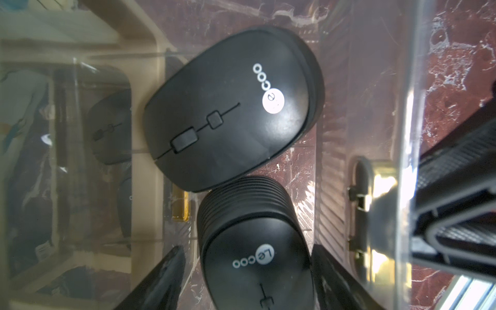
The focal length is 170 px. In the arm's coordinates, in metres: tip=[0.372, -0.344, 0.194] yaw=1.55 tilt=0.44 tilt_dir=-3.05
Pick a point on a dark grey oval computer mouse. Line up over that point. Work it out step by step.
Dark grey oval computer mouse: at (240, 103)
Where the gripper would land: (253, 184)
Error right in the picture ~ -0.001 m
Error up in the picture ~ 0.072 m
Picture right, in the arm's axes = (cos(yaw), sin(yaw)) = (cos(1.55), sin(1.55)) = (0.021, 1.000)
Picture up, in the arm's axes = (-sin(yaw), cos(yaw)) = (-1.000, 0.021)
Move = error right * picture right + error up * picture up = -0.001 * (0.021, 1.000) + 0.072 * (-1.000, 0.021) = (-0.072, 0.001) m
Goal = tip + move = (0.372, -0.344) + (-0.072, 0.001) = (0.300, -0.343) m
Distance to move = sqrt((-0.072)**2 + 0.001**2) = 0.072 m
Already lined up (within 0.02 m)? 0.072 >= 0.02, so no
